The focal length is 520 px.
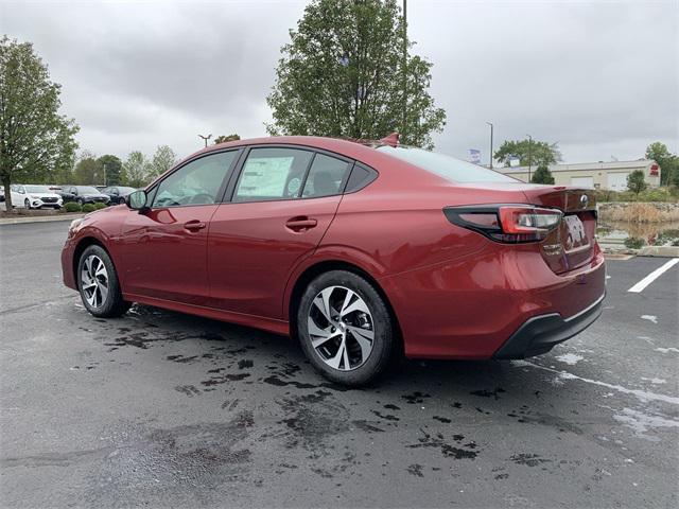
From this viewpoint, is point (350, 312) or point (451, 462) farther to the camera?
point (350, 312)

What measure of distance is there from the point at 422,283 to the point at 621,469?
127 cm

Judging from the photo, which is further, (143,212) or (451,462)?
(143,212)

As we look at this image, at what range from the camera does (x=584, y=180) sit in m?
78.5

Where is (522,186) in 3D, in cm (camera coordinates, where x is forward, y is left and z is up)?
(313, -110, 41)

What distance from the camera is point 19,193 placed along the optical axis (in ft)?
91.8

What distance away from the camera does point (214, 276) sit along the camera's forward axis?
387 centimetres

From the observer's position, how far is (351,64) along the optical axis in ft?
43.9

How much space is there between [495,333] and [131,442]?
1.94m

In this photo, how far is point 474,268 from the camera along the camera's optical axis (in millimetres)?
2785

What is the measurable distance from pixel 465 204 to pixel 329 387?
142cm

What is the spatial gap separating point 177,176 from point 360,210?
1.99 metres

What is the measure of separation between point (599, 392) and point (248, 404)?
2166 mm

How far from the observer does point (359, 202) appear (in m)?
3.22

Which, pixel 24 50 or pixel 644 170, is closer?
pixel 24 50

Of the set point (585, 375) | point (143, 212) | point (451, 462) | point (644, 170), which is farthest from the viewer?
point (644, 170)

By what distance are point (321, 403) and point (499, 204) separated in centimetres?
151

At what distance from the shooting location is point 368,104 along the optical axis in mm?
13641

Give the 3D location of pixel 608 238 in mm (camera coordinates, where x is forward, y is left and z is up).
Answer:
(13312, -6836, 418)

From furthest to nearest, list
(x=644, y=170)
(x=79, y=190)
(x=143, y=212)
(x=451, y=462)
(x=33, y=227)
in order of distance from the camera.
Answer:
(x=644, y=170)
(x=79, y=190)
(x=33, y=227)
(x=143, y=212)
(x=451, y=462)

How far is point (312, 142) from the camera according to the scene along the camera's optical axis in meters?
3.66

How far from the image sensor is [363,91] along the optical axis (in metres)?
13.7

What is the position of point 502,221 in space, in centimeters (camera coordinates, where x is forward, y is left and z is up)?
(274, -85, 18)
